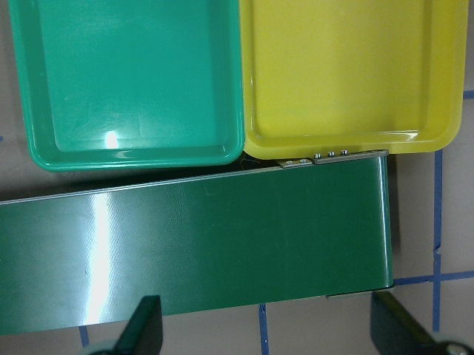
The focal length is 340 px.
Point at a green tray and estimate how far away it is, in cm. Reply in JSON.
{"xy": [130, 83], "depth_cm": 40.8}
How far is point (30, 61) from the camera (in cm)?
38.9
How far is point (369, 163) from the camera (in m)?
0.365
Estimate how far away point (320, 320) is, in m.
0.470
